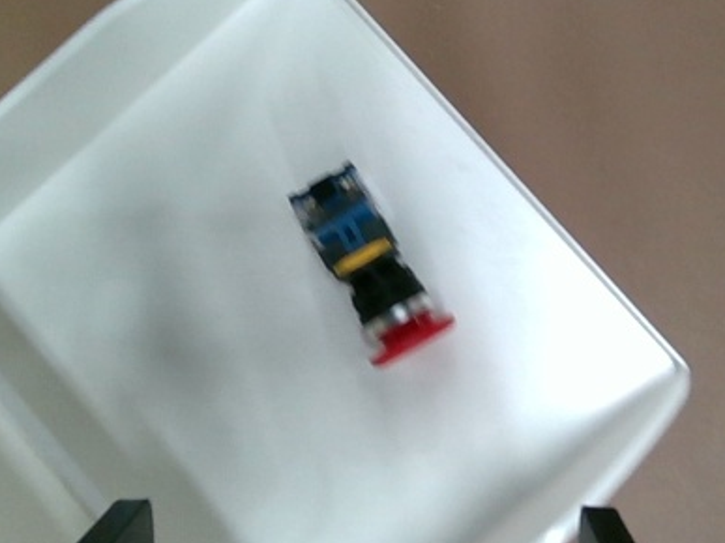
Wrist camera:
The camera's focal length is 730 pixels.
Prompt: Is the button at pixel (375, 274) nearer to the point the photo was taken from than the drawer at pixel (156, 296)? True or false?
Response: true

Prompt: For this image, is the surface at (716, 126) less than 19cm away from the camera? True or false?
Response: false

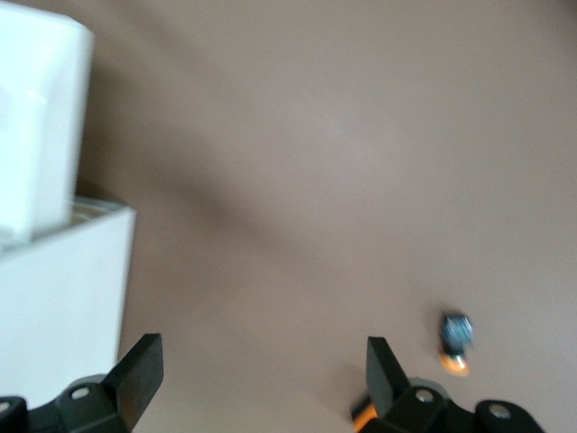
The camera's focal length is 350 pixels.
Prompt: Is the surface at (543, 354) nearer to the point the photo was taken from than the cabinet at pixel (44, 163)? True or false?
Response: false

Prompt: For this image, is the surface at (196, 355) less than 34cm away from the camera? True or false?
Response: false

